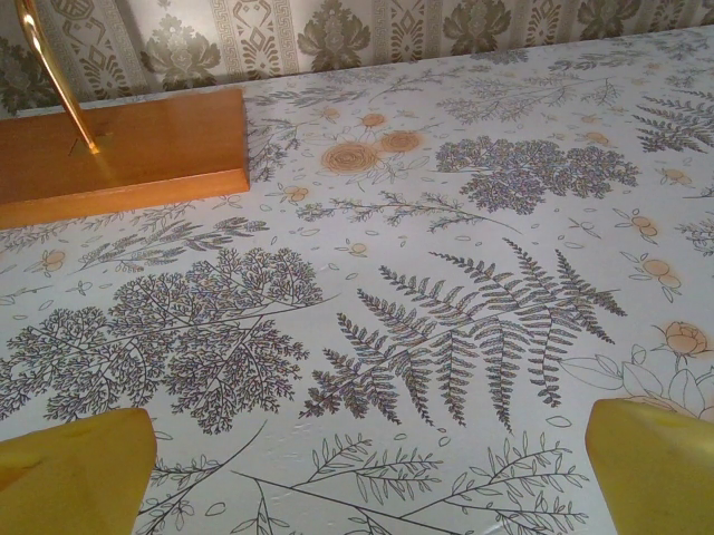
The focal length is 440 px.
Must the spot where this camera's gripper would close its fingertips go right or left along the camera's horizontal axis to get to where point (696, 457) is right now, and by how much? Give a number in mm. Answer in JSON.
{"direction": "right", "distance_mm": 50}

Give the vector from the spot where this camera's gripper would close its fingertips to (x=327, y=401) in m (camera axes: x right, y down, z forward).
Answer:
(-0.016, 0.021, 0.087)

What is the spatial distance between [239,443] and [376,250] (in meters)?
0.120

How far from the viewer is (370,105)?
362 mm

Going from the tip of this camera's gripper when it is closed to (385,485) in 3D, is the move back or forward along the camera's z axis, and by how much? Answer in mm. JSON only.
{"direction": "forward", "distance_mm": 63}

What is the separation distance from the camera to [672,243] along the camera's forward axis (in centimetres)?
23.6

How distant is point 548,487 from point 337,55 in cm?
39.7

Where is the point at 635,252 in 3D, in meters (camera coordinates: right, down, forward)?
(0.148, -0.009, 0.232)

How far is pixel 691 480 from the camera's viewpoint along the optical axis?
0.065 metres

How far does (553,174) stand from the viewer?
0.284 meters

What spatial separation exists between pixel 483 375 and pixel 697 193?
0.644 ft

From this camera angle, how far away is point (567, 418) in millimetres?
171

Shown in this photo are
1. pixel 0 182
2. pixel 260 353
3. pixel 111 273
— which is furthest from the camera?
pixel 0 182

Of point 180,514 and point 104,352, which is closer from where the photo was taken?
point 180,514

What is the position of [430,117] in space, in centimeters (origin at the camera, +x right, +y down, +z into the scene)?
(5.5, -11.9, 34.4)

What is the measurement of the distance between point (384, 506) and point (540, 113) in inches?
12.24

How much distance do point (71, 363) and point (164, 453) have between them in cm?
7.0

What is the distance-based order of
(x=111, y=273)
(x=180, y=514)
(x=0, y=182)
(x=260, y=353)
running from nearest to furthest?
(x=180, y=514) < (x=260, y=353) < (x=111, y=273) < (x=0, y=182)

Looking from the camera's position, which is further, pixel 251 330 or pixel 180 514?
pixel 251 330

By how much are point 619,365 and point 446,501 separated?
9.7 centimetres

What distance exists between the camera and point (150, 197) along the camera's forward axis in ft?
0.899

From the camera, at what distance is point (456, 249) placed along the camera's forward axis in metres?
0.239

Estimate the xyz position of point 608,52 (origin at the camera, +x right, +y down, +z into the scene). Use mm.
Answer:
(241, -210, 418)

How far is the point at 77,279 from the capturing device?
9.28 inches

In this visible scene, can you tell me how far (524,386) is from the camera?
18.1 cm

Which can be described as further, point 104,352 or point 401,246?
point 401,246

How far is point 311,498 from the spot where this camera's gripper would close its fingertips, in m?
0.080
